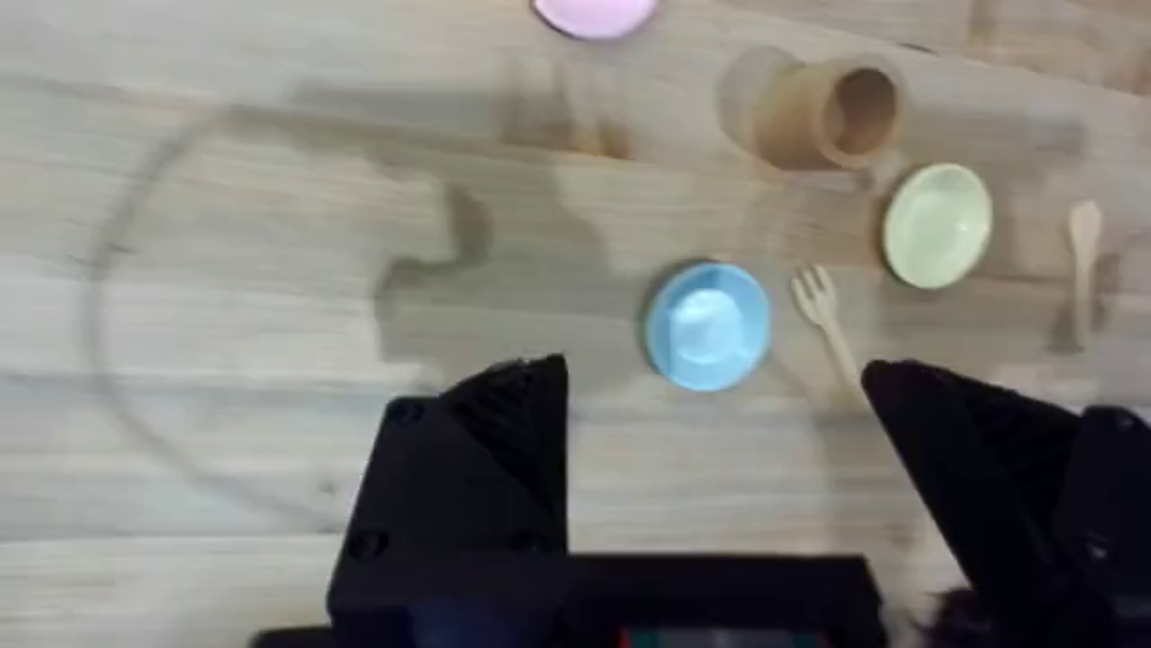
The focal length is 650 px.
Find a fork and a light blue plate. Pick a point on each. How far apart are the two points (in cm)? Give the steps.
Fork: at (813, 287), depth ~ 41.9 cm
Light blue plate: at (709, 312), depth ~ 39.9 cm
Difference across the image ~ 7.3 cm
Depth difference = 41.9 - 39.9 = 2.0 cm
Total distance = sqrt(difference across the image**2 + depth difference**2) = sqrt(7.3**2 + 2.0**2) = 7.6 cm
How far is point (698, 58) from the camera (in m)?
0.366
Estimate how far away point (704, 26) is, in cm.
36.3
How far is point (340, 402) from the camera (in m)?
0.356
